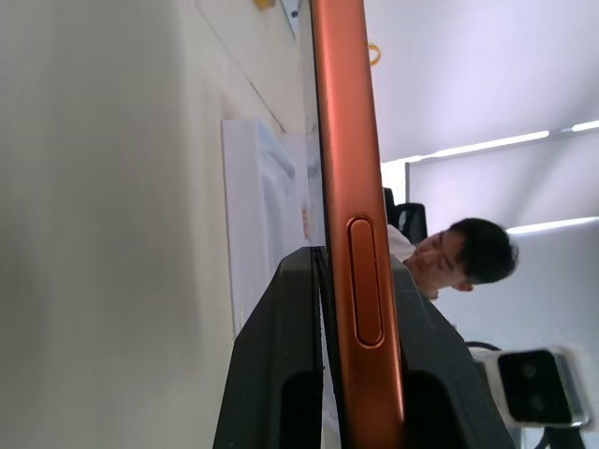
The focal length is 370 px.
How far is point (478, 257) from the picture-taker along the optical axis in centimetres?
87.9

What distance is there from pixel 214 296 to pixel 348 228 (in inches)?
4.80

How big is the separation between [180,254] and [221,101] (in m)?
0.112

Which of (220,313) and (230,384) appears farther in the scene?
(220,313)

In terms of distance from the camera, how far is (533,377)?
0.215m

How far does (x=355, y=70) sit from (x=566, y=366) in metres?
0.233

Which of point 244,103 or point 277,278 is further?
point 244,103

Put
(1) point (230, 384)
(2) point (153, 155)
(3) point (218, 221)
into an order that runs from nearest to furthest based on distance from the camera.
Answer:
1. (1) point (230, 384)
2. (2) point (153, 155)
3. (3) point (218, 221)

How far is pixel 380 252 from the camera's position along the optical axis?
6.3 centimetres

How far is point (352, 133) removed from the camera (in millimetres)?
66

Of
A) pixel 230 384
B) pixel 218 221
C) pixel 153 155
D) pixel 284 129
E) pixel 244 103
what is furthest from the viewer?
pixel 284 129

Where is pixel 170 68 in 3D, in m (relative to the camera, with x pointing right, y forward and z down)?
(-0.058, 0.166, -0.072)

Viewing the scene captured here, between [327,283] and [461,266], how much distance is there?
917 millimetres

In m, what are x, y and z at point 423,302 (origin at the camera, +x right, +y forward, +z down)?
(0.025, 0.075, 0.016)

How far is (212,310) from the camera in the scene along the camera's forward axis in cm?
16.6

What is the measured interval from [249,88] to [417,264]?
0.761 m

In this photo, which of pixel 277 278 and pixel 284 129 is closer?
pixel 277 278

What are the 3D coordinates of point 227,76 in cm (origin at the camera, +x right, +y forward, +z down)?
(-4.7, 23.9, -9.8)

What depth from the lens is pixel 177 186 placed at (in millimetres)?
155

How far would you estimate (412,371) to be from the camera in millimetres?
61

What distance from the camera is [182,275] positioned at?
0.146m

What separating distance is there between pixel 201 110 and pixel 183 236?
0.075 m

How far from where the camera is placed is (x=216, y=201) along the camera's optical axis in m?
0.192
